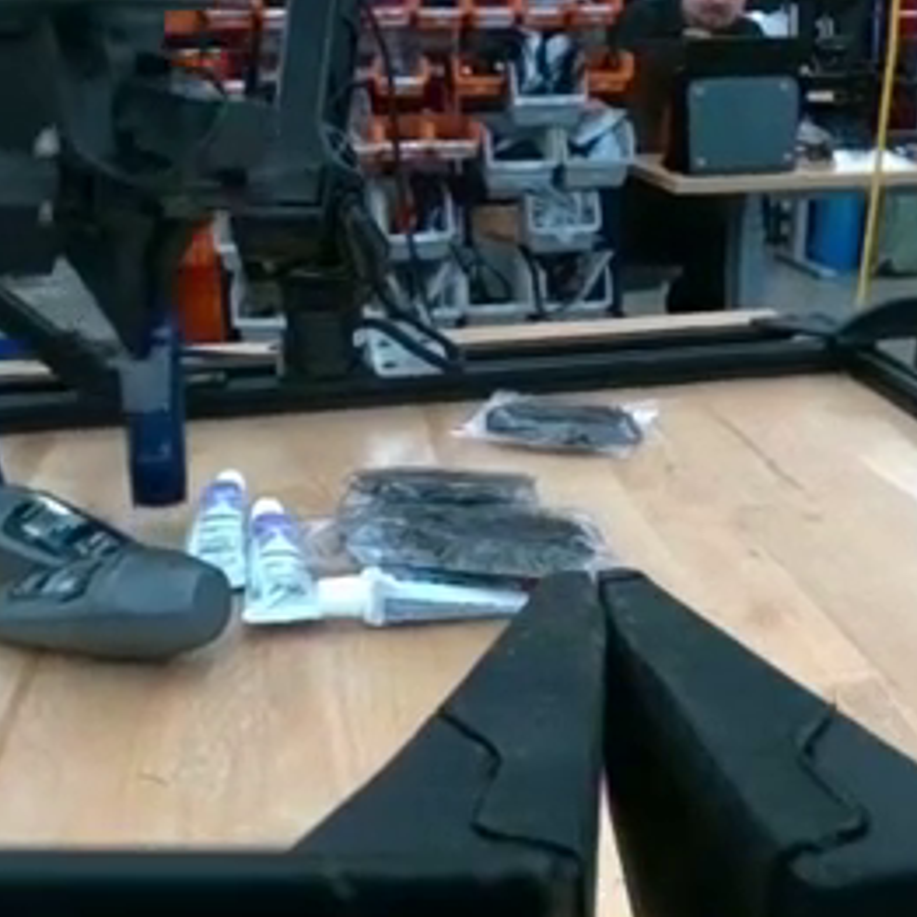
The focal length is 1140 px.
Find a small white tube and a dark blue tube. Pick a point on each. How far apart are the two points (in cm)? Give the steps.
Small white tube: at (218, 523), depth ≈ 54.4 cm
Dark blue tube: at (148, 376), depth ≈ 55.8 cm
Offset across the image ≈ 8.0 cm
Depth offset = 55.8 − 54.4 = 1.4 cm
Total distance = √(offset across the image² + depth offset²) = √(8.0² + 1.4²) = 8.1 cm
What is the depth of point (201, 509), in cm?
55.7
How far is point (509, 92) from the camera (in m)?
2.276
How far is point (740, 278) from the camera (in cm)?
268.6
